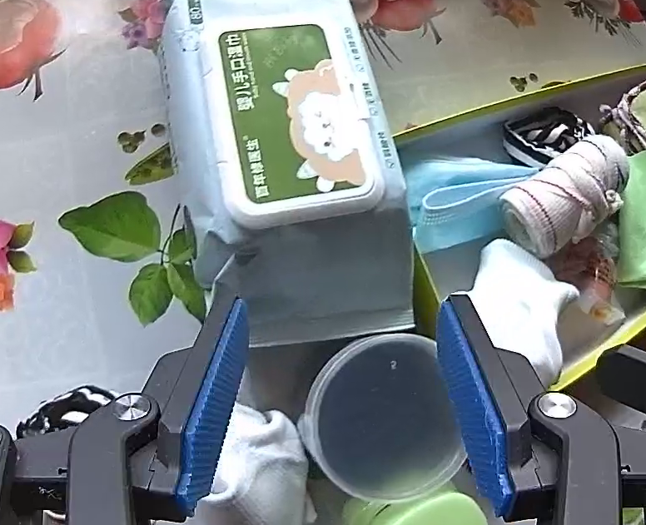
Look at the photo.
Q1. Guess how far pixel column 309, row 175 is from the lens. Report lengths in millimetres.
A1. Looks like 195 mm.

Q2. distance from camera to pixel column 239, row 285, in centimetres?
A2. Pixel column 239, row 285 sits about 20.7 cm away.

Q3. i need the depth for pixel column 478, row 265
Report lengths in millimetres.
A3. Approximately 266 mm.

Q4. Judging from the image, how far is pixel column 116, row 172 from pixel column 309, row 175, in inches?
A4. I'd say 4.4 in.

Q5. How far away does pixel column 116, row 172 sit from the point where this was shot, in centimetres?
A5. It's roughly 24.4 cm from the lens.

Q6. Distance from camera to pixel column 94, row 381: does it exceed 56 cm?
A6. no

